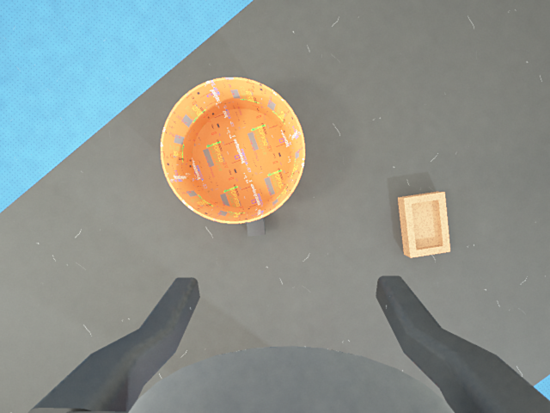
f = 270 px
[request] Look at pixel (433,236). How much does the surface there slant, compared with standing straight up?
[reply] Roughly 89°.
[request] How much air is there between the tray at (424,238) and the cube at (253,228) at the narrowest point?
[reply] Roughly 7 inches.
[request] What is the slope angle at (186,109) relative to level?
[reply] Roughly 87°.
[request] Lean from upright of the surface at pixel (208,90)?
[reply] Roughly 2°.
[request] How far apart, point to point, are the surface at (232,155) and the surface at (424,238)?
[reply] Roughly 11 inches.
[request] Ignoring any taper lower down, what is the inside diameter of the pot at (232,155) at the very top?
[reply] Roughly 6 inches.
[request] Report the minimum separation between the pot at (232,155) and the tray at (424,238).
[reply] Roughly 6 inches.
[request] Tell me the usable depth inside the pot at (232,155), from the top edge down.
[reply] Roughly 3 inches.
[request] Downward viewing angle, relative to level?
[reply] Roughly 85°.
